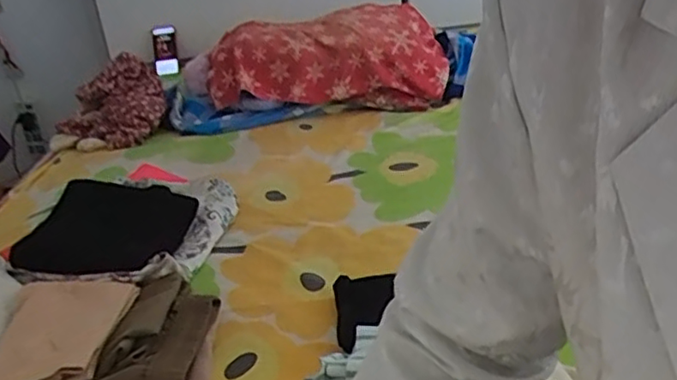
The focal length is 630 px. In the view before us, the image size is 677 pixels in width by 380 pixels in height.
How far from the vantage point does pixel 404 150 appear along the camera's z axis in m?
1.35

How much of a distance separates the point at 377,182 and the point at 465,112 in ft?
3.02

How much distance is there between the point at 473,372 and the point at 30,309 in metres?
0.70

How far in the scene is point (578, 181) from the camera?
25.8 centimetres

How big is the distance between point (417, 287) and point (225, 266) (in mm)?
681

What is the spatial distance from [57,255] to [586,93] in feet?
3.07

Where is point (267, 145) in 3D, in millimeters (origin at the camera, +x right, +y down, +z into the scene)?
(-164, -102, 1469)

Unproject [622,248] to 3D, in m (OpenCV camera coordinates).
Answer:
(0.105, 0.022, 0.235)

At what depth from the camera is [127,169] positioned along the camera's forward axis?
52.54 inches

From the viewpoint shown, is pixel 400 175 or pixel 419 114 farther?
pixel 419 114

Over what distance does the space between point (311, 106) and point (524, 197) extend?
4.257ft

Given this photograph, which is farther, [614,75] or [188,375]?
[188,375]

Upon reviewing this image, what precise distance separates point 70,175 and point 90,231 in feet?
1.99

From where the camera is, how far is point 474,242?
321 mm

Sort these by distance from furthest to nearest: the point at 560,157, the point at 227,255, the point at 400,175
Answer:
the point at 400,175 > the point at 227,255 > the point at 560,157

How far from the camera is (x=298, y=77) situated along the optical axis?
1545 millimetres

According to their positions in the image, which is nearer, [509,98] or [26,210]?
[509,98]

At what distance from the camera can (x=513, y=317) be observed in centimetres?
33.5

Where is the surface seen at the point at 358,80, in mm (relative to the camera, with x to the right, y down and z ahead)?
(48, -264, 1518)

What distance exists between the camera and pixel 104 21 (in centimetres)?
187.7

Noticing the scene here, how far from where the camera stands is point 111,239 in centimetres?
105.5

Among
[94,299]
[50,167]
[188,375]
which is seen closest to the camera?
[188,375]

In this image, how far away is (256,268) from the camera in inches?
40.08
